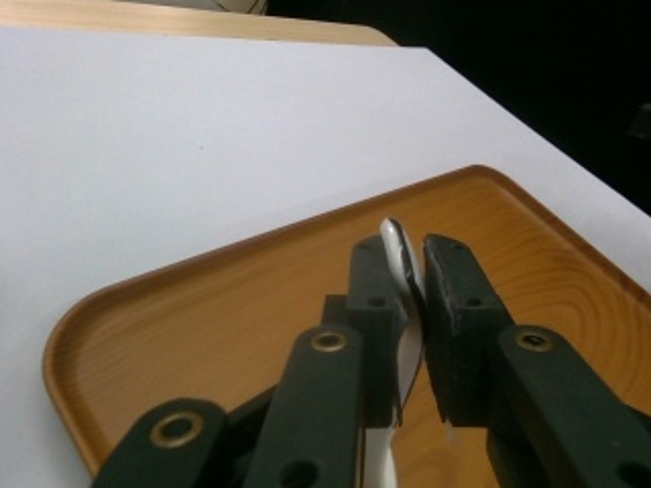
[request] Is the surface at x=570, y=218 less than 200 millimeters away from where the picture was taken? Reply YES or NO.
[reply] NO
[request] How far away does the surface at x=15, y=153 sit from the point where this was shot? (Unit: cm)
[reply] 23.8
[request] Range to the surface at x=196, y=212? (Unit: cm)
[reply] 25.2
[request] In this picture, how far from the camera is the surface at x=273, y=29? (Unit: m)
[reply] 0.521
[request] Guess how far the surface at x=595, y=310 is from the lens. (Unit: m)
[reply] 0.315
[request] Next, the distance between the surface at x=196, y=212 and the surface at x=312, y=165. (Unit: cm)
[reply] 10.2
